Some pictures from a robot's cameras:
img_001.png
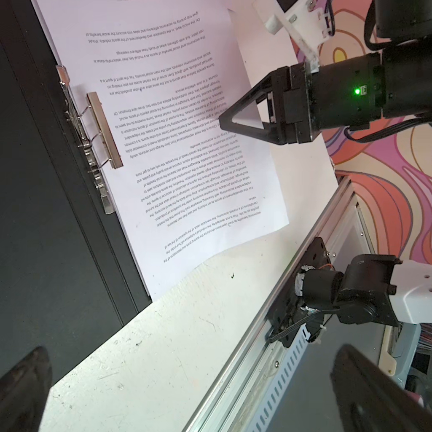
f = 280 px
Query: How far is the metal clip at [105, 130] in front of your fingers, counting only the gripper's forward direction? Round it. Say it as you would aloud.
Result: twenty-one centimetres
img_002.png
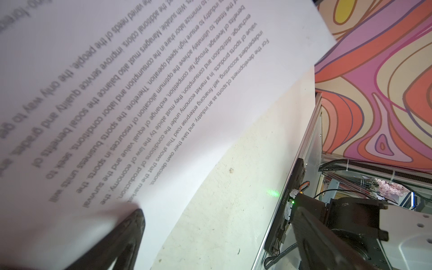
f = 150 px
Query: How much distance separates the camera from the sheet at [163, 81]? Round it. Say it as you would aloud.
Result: nine centimetres
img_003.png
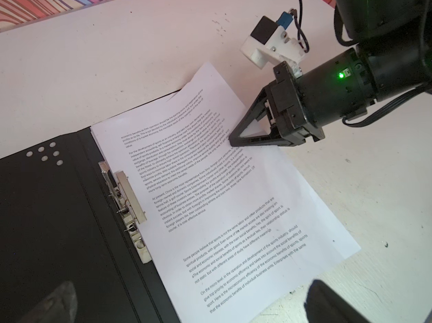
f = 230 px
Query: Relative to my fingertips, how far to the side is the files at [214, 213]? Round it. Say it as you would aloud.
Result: right four centimetres
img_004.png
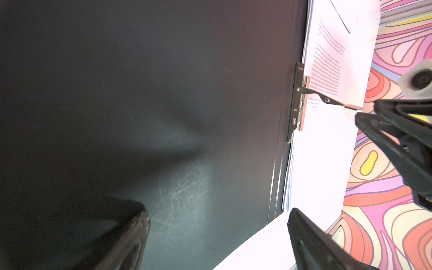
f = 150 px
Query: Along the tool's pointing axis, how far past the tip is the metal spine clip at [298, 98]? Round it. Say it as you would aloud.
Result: fourteen centimetres
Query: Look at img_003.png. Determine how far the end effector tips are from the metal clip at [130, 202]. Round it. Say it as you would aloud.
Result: twenty centimetres
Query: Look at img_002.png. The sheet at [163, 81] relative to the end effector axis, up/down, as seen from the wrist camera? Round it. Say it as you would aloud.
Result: up seven centimetres
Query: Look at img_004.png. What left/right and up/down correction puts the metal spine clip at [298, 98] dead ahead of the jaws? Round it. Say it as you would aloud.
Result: right eleven centimetres, then up four centimetres
